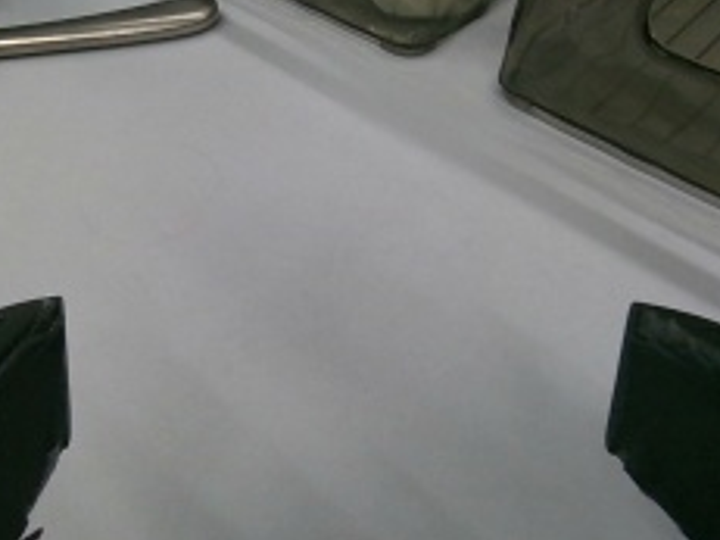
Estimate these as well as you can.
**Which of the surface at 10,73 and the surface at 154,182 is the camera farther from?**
the surface at 10,73

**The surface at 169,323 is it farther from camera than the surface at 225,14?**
no

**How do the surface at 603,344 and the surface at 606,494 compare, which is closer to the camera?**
the surface at 606,494

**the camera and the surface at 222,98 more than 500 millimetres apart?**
no

